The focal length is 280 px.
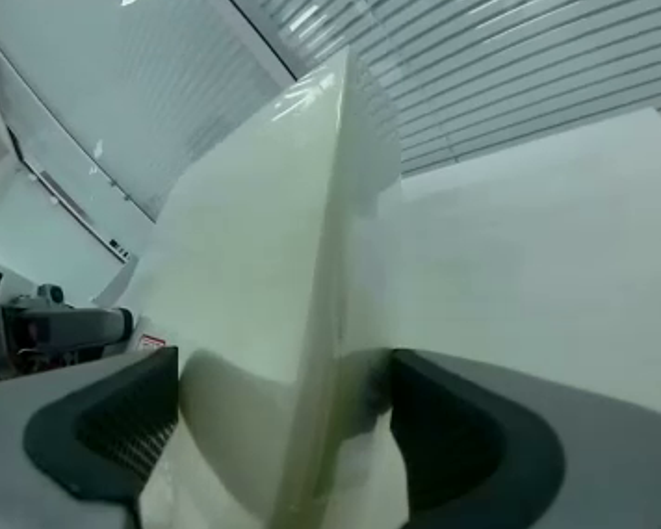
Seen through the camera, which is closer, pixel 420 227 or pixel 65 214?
pixel 420 227

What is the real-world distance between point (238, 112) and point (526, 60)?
508 millimetres

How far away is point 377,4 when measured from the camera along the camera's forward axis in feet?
0.91

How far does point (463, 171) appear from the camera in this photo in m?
0.36

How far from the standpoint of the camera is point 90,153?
33.91 inches

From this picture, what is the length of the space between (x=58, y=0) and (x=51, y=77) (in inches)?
15.03

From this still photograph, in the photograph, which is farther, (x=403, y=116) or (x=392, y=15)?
(x=403, y=116)

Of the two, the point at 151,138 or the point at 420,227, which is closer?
the point at 420,227

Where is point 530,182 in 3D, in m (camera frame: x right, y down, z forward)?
(0.236, -0.084, 0.293)

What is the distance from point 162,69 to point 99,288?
105.84 inches

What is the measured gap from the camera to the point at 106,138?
2.391 feet

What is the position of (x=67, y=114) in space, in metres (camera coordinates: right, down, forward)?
(-1.015, -0.542, 0.694)

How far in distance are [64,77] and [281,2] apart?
86.2 centimetres

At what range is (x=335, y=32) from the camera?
0.33 meters

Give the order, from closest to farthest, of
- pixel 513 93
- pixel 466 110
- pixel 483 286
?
pixel 483 286
pixel 513 93
pixel 466 110

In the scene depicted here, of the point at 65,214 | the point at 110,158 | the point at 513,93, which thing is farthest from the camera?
the point at 65,214

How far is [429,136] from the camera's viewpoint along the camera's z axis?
422 millimetres

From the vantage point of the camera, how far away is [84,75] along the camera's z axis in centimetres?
50.9

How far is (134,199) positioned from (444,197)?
1.23m

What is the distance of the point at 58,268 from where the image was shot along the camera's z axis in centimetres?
194.6

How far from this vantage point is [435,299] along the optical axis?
0.985 ft

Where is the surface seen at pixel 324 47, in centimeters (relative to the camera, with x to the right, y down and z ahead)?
(0.1, -32.7, 34.8)

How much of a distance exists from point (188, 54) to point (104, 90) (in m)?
0.40
